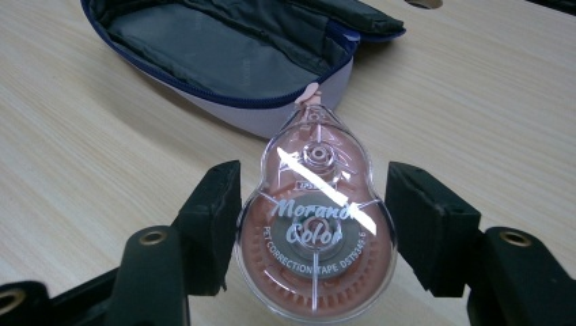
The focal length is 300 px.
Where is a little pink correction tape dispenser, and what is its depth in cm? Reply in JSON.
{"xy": [317, 246], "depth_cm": 7.9}
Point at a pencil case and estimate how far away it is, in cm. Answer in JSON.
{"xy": [237, 52], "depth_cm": 26.5}
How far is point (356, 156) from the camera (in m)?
0.10
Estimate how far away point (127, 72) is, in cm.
25.2
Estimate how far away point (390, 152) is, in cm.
21.8
